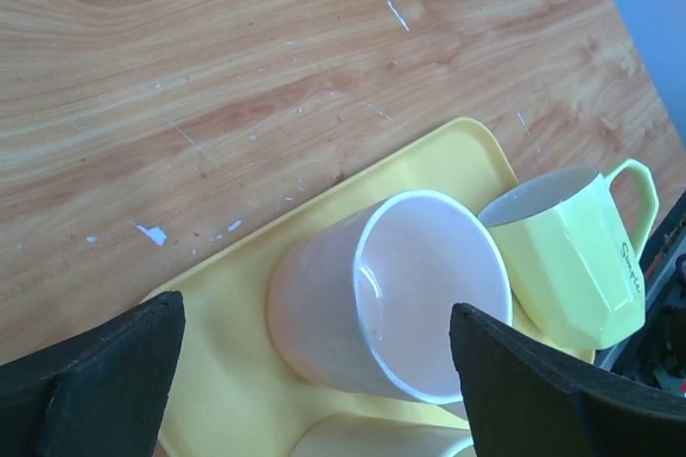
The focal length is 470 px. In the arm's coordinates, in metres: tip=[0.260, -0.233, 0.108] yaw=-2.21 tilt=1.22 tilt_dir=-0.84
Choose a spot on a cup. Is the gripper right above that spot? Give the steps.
Cup: at (566, 246)
Going straight down, the gripper lands at: (222, 334)
Gap right in the image ~ 0.189 m
Gap up in the image ~ 0.061 m
Image right, in the arm's axes = (cos(yaw), sin(yaw)) = (cos(-2.21), sin(-2.21)) = (-0.597, -0.803)
Image up, in the arm's axes = (-sin(yaw), cos(yaw)) = (0.803, -0.597)
Move = gap right * image right + gap up * image up = 0.189 * (-0.597, -0.803) + 0.061 * (0.803, -0.597) = (-0.064, -0.188) m
Goal = tip + move = (0.260, -0.233) + (-0.064, -0.188) = (0.196, -0.421) m
Distance to move = sqrt((-0.064)**2 + (-0.188)**2) = 0.199 m
Lined up (within 0.02 m)? 0.199 >= 0.02, so no
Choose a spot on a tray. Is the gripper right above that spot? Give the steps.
Tray: at (240, 406)
Going straight down, the gripper lands at: (222, 334)
Gap right in the image ~ 0.012 m
Gap up in the image ~ -0.035 m
Image right, in the arm's axes = (cos(yaw), sin(yaw)) = (cos(-2.21), sin(-2.21)) = (-0.597, -0.803)
Image up, in the arm's axes = (-sin(yaw), cos(yaw)) = (0.803, -0.597)
Move = gap right * image right + gap up * image up = 0.012 * (-0.597, -0.803) + (-0.035) * (0.803, -0.597) = (-0.035, 0.011) m
Goal = tip + move = (0.260, -0.233) + (-0.035, 0.011) = (0.225, -0.222) m
Distance to move = sqrt((-0.035)**2 + 0.011**2) = 0.037 m
Lined up (within 0.02 m)? 0.037 >= 0.02, so no
